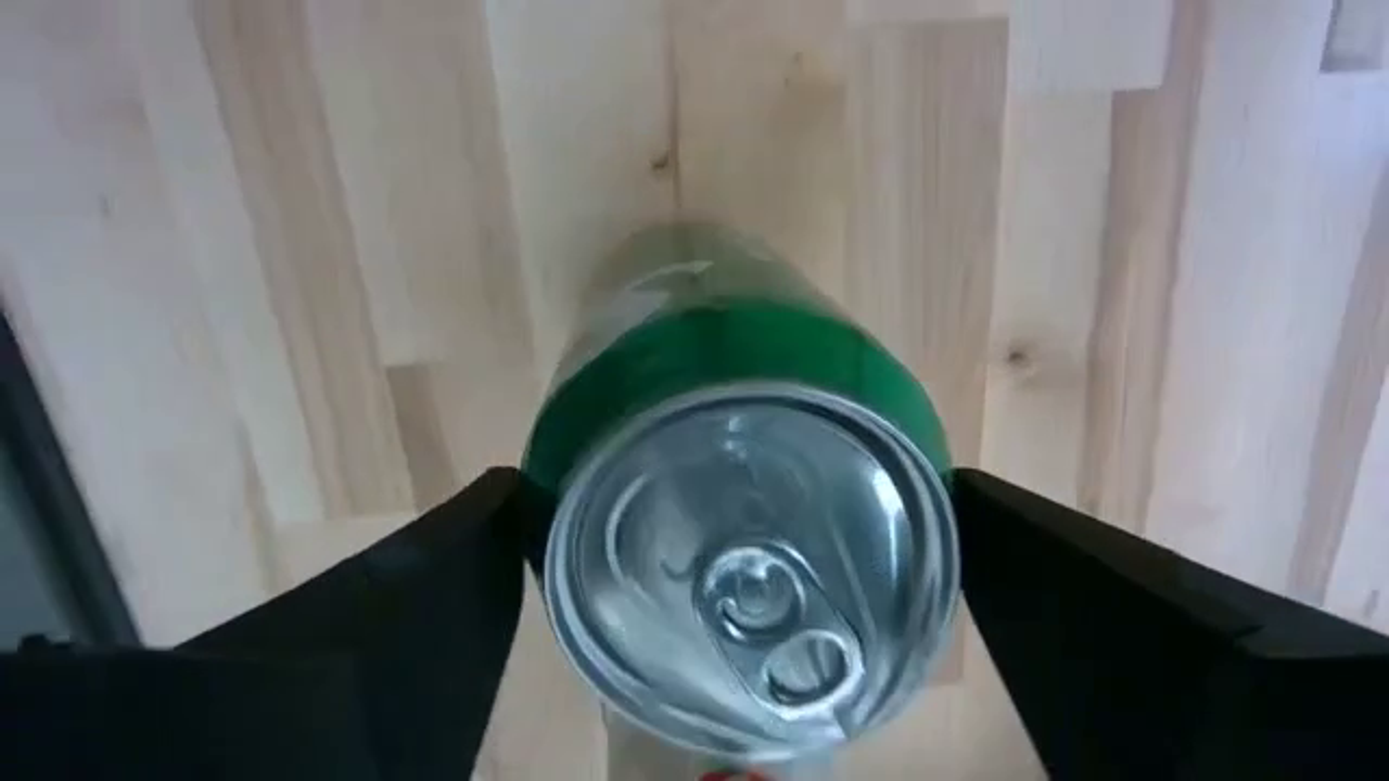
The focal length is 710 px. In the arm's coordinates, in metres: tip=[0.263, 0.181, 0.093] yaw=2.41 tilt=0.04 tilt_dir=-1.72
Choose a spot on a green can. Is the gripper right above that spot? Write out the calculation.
Green can: pixel (738, 413)
Spot straight below the gripper: (758, 503)
Gap right in the picture: about -0.004 m
Gap up in the picture: about 0.022 m
Picture right, in the arm's axes = (cos(yaw), sin(yaw)) = (cos(2.41), sin(2.41)) = (-0.744, 0.668)
Picture up, in the arm's axes = (-sin(yaw), cos(yaw)) = (-0.668, -0.744)
Move = gap right * picture right + gap up * picture up = -0.004 * (-0.744, 0.668) + 0.022 * (-0.668, -0.744) = (-0.012, -0.019) m
Target = tip + move = (0.263, 0.181) + (-0.012, -0.019) = (0.251, 0.162) m
Distance to move = sqrt((-0.012)^2 + (-0.019)^2) = 0.022 m
Lined up (within 0.02 m)? 0.022 >= 0.02, so no
